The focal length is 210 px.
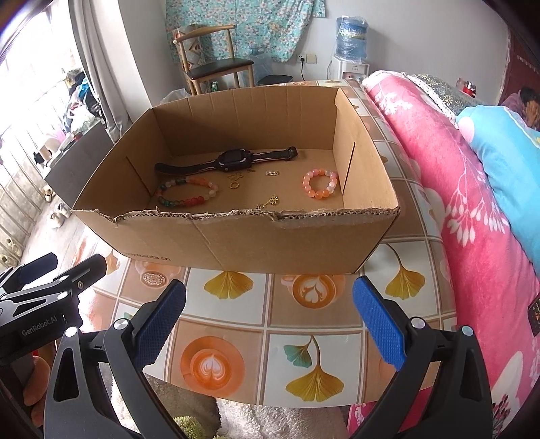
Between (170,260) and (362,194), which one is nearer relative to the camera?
(362,194)

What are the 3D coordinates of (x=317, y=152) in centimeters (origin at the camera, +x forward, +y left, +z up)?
(31.5, -7.9, 11.6)

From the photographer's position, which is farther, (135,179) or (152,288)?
(135,179)

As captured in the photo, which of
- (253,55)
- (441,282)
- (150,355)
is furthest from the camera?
(253,55)

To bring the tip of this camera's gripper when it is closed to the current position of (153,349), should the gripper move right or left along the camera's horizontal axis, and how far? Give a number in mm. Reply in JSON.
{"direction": "left", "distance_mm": 49}

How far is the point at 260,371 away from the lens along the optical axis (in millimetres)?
160

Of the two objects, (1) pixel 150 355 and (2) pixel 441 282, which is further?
(2) pixel 441 282

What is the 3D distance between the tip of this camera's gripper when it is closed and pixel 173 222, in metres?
0.08

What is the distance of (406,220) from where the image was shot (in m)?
0.23

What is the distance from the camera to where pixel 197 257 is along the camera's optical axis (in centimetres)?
19.4

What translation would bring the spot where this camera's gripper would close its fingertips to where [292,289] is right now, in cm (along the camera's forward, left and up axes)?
(7.5, -2.4, -2.9)

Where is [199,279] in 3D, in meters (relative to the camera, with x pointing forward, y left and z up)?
(0.219, 0.077, -0.060)

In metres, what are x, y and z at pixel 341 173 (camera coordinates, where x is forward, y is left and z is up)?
(0.265, -0.100, 0.070)

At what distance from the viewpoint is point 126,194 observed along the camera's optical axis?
23.9cm

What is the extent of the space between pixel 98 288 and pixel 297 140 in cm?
37.5

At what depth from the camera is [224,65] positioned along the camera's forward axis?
1.03 meters

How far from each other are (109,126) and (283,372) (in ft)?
6.38

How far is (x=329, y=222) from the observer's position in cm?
12.7

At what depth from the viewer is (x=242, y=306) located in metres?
0.20

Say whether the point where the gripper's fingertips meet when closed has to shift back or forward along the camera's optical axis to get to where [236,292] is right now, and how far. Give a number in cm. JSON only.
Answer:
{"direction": "forward", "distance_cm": 7.8}

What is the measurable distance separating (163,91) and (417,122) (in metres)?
1.80

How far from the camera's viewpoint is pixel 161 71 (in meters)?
1.22

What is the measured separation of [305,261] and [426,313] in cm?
15.3

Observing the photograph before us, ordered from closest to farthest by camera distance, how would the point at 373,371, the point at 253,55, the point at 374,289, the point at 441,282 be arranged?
the point at 374,289 → the point at 373,371 → the point at 441,282 → the point at 253,55

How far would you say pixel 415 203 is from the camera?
23.7 centimetres

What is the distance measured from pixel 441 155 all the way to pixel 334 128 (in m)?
0.22

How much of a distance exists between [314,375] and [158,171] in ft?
1.15
